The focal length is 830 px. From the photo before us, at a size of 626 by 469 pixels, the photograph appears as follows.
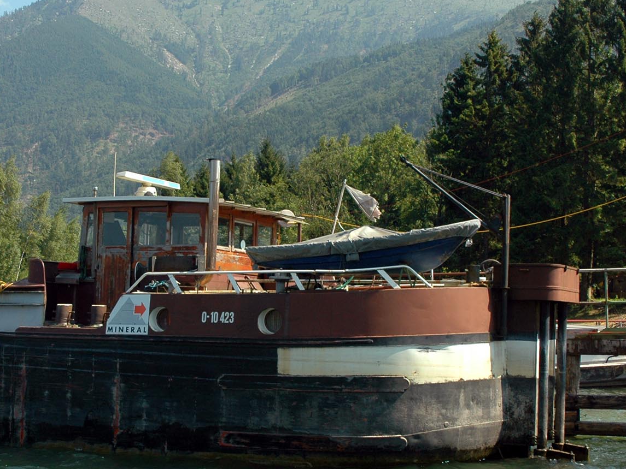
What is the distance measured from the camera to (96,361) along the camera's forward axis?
475 inches

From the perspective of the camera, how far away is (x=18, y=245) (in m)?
61.3

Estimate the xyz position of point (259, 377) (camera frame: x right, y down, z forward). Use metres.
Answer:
(-0.72, 1.95, 11.13)

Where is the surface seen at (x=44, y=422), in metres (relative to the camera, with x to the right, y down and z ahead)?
(-4.14, 2.91, 12.36)

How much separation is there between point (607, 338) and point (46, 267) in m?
9.59

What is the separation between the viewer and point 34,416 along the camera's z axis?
12.4m

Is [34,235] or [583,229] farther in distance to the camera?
[34,235]

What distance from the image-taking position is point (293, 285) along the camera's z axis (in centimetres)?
1173

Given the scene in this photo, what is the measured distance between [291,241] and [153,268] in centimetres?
1205

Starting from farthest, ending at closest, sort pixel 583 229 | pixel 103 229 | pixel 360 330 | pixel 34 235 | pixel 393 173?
1. pixel 34 235
2. pixel 393 173
3. pixel 583 229
4. pixel 103 229
5. pixel 360 330

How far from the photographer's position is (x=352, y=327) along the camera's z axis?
10.9 m

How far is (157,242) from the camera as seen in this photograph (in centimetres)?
1362

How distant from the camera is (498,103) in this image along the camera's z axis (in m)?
39.2

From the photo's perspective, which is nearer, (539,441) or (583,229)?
(539,441)

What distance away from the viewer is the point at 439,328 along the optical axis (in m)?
11.0

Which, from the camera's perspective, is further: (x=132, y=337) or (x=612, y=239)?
(x=612, y=239)

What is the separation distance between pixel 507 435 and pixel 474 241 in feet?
84.4

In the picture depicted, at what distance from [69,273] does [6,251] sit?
160 ft

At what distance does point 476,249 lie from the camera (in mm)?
37106

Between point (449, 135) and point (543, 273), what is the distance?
91.9 feet

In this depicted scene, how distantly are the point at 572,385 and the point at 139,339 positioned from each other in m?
7.81

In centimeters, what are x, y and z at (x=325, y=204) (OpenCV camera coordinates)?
(75, -197, 5482)

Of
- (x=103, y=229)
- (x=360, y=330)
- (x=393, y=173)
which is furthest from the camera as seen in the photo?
(x=393, y=173)
